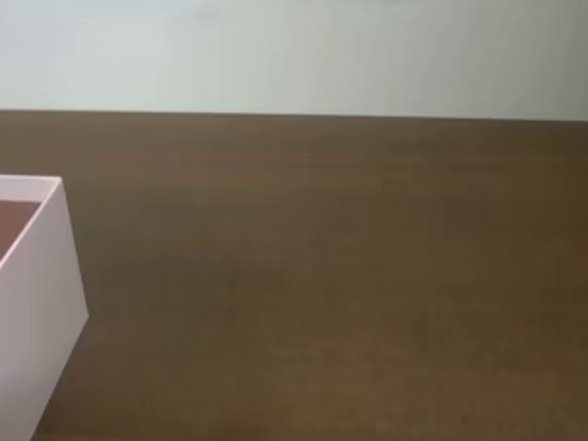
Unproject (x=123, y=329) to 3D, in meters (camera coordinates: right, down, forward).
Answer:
(-0.097, 0.061, 0.357)

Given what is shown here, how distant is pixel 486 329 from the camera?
0.367 m

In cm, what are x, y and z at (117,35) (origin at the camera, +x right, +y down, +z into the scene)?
(-16.8, -17.5, 58.3)

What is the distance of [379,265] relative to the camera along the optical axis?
0.417 m

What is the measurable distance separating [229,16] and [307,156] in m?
0.153

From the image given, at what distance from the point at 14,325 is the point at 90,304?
10.8 cm

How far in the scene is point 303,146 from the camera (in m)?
0.562

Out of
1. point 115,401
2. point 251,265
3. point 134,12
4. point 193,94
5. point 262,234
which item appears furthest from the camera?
point 193,94

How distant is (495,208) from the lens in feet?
1.568

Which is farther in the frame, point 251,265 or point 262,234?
point 262,234

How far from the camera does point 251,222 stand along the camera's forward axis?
0.456 m

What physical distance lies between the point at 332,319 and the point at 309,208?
12.5 cm

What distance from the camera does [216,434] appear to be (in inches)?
11.80

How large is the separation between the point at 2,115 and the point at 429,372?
48.6 cm

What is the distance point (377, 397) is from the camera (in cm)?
32.2

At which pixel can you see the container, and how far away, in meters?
(33,305), 0.285 meters

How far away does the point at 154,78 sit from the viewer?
606 mm
